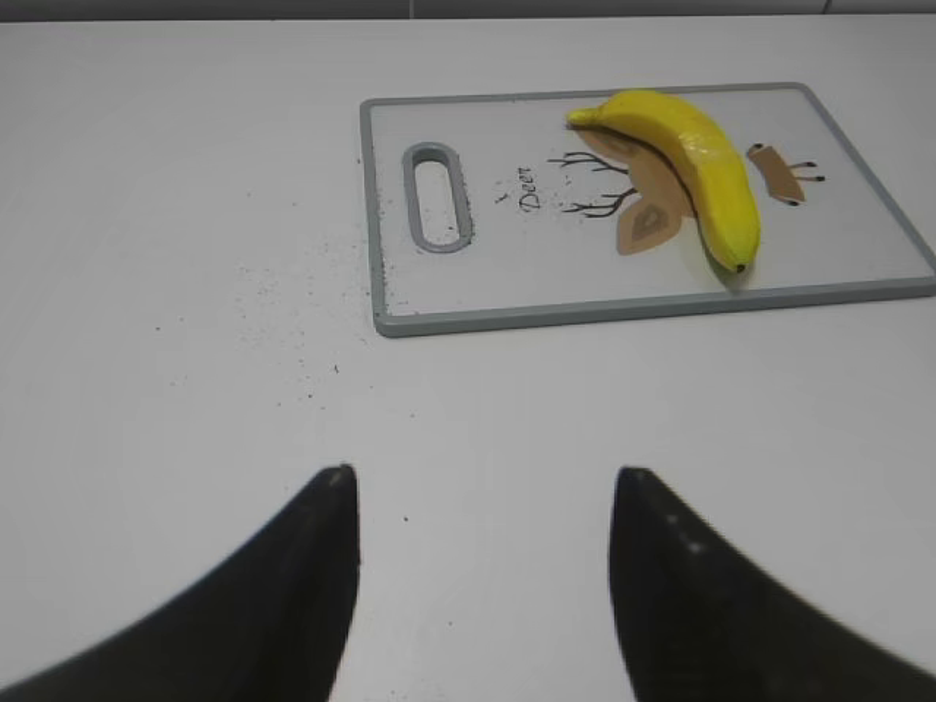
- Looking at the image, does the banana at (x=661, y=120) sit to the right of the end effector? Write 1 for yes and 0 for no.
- 1
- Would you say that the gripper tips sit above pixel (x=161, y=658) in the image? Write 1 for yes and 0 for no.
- 1
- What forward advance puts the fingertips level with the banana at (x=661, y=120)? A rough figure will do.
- About 0.41 m
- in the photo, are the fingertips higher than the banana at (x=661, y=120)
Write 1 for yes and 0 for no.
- 0
